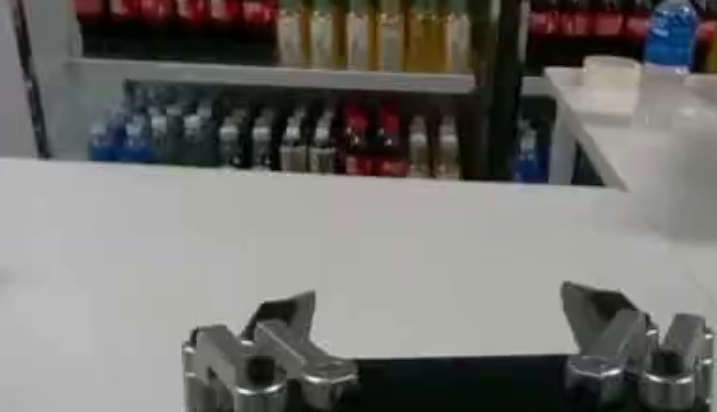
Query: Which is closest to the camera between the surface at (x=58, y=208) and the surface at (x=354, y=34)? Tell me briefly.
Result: I'd say the surface at (x=58, y=208).
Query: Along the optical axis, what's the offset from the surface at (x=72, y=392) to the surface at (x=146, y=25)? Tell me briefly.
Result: Around 0.97 m deeper.
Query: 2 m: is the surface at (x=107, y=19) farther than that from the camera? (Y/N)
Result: N
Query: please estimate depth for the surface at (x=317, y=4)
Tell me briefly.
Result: 1.30 m or so.
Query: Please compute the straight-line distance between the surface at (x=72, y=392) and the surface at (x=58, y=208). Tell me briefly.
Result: ~0.26 m
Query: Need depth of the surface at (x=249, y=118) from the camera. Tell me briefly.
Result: I'd estimate 1.50 m.
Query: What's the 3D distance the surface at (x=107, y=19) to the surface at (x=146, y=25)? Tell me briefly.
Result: I'd say 0.08 m.
